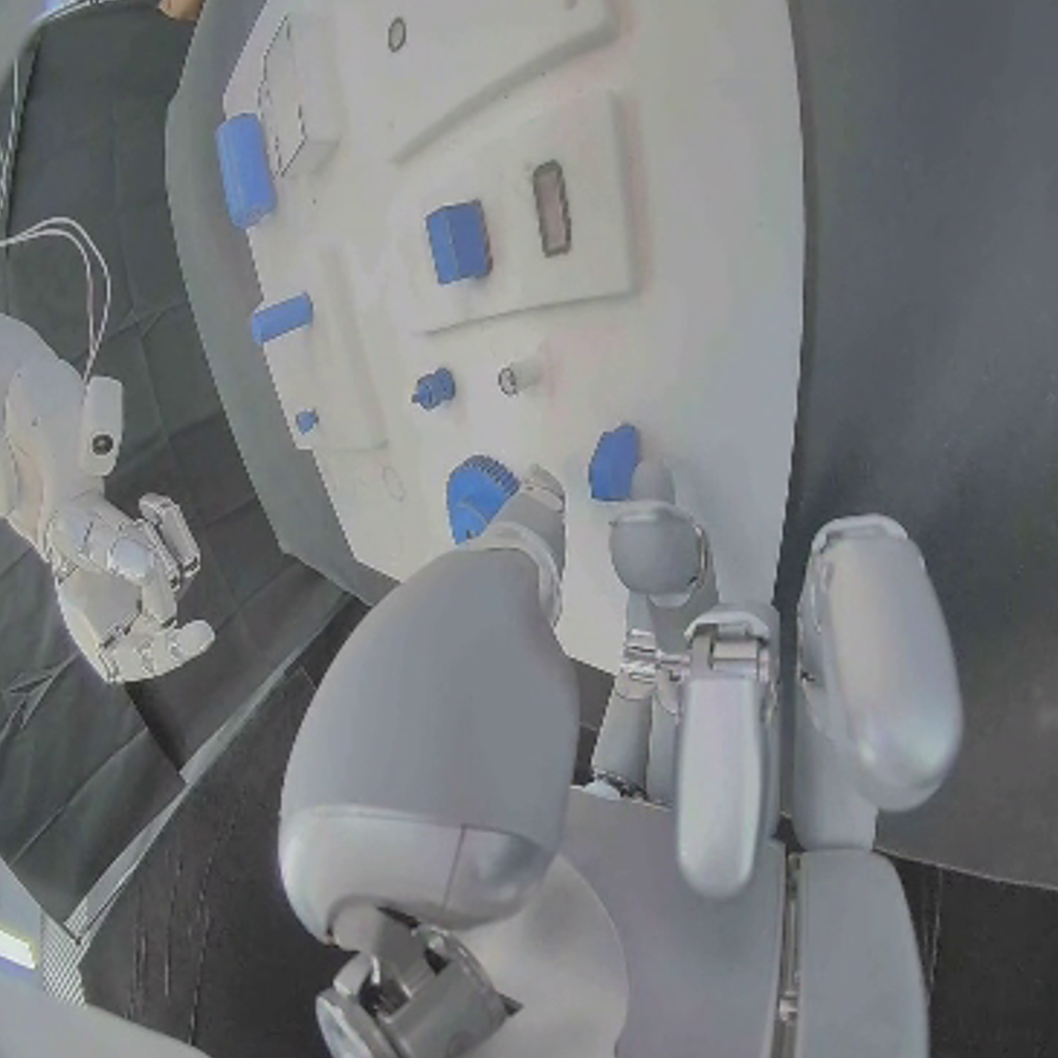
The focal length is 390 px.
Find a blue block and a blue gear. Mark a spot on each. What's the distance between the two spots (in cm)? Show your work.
Blue block: pixel (456, 233), depth ≈ 11.5 cm
Blue gear: pixel (482, 485), depth ≈ 19.0 cm
Gap across the image ≈ 6.2 cm
Depth gap = 19.0 − 11.5 = 7.5 cm
Total distance = √(gap across the image² + depth gap²) = √(6.2² + 7.5²) = 9.7 cm
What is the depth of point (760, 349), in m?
0.106
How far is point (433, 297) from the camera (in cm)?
15.5
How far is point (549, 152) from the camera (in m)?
0.099
